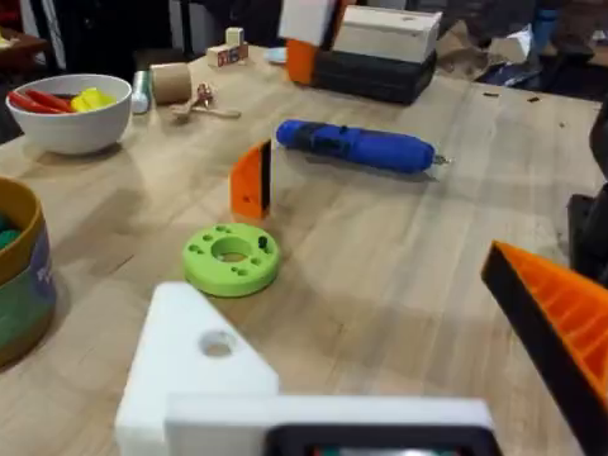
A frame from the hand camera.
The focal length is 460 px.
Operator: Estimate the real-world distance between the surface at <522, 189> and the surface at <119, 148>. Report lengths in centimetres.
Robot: 52 centimetres
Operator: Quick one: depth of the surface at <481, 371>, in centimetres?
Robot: 35 centimetres
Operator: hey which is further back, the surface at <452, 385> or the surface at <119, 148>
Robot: the surface at <119, 148>
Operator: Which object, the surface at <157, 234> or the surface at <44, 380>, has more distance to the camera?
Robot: the surface at <157, 234>
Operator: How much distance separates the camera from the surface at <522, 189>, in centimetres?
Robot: 58 centimetres
